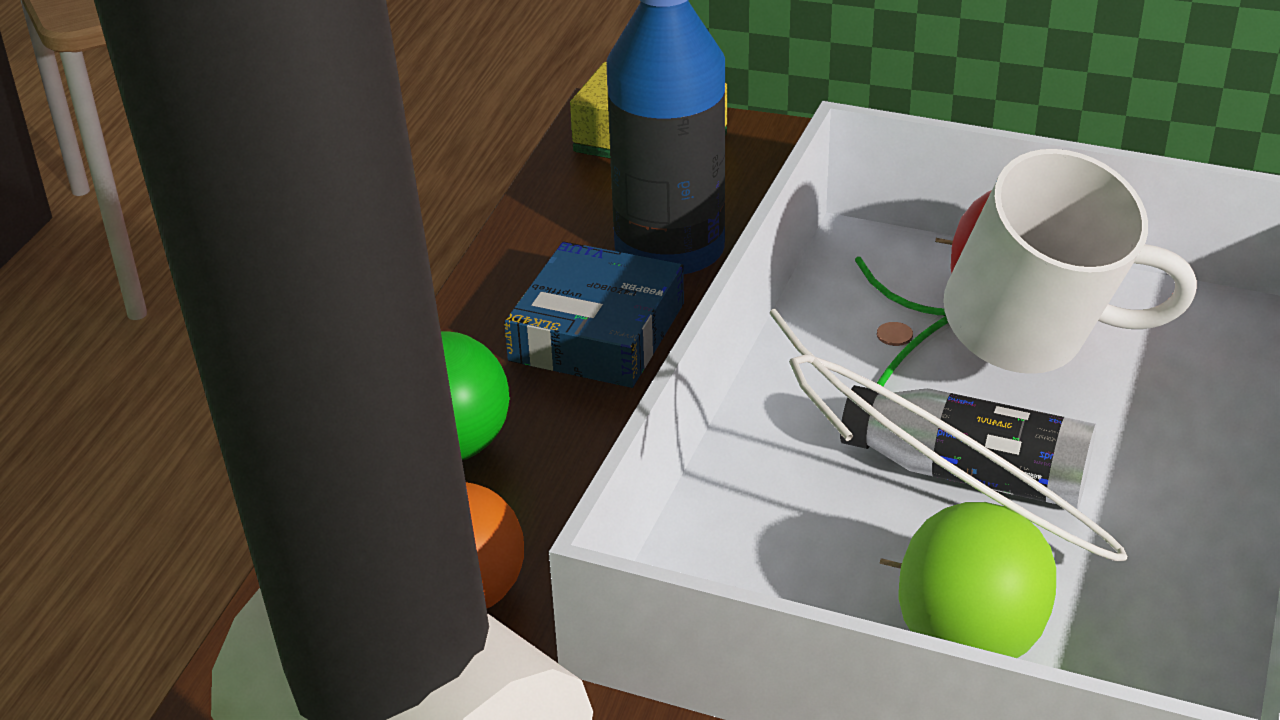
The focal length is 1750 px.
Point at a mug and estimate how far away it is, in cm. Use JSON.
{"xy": [1041, 293], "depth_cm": 82.5}
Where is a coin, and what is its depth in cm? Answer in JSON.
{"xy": [894, 333], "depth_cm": 96.4}
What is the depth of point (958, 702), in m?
0.698
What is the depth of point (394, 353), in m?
0.470
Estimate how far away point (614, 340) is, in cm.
92.7
